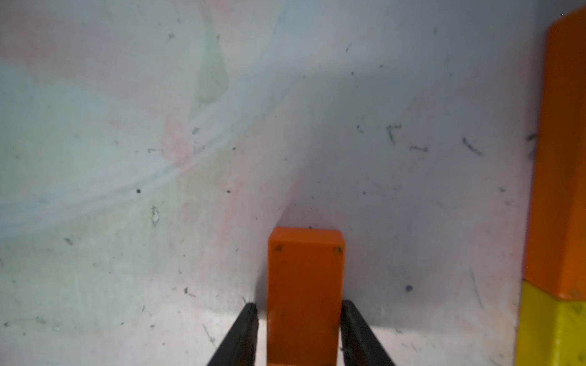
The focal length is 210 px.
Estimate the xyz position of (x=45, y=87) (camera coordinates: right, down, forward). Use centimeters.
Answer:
(-11.1, -4.0, 9.6)

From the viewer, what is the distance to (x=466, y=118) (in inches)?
3.22

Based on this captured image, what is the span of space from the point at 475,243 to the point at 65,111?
0.186 metres

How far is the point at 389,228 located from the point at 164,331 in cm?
12.0

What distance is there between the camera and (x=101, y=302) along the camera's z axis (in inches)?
4.21

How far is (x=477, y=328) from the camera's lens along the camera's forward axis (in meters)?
0.091

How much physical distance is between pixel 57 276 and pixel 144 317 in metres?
0.050

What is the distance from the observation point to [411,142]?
0.277 feet

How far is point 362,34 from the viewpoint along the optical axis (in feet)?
0.268

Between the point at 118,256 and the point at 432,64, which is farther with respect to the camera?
the point at 118,256

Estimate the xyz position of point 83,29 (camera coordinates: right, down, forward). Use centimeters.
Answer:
(-8.8, -6.0, 9.1)

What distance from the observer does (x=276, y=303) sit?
0.080 meters

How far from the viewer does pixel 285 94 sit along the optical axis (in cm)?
8.7

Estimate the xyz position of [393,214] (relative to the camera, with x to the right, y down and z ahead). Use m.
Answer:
(0.042, 0.012, 0.088)

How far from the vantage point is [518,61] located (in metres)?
0.078

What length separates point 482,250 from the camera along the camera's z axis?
0.087 m

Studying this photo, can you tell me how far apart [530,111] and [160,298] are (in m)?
0.175

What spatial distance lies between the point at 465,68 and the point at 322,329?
4.19 inches

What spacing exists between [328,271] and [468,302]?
0.066 m
